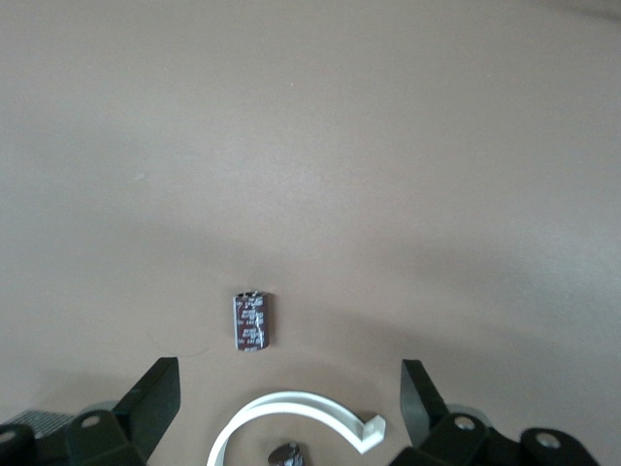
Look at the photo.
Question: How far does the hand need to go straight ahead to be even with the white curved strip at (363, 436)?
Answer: 14 cm.

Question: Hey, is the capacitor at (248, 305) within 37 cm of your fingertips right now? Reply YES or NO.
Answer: YES.

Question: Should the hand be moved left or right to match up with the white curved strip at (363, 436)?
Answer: Right.

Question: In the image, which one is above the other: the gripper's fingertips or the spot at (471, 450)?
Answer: The gripper's fingertips.

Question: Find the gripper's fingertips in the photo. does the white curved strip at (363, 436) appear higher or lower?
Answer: Lower.

